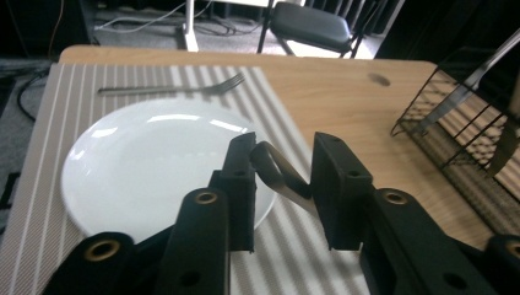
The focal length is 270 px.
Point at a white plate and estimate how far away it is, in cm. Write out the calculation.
Position in the image: (146, 156)
Opposite edges: (78, 226), (207, 103)
Apparent size = sqrt((207 - 78)**2 + (226 - 103)**2) = 178 px
True size ~ 19.0 cm
Depth = focal length * true size / apparent size = 270 * 19.0 / 178 = 28.8 cm
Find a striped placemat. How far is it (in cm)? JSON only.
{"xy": [293, 267], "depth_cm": 23.5}
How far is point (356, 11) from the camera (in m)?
2.26
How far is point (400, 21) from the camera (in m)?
1.40
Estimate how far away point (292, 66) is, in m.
0.50
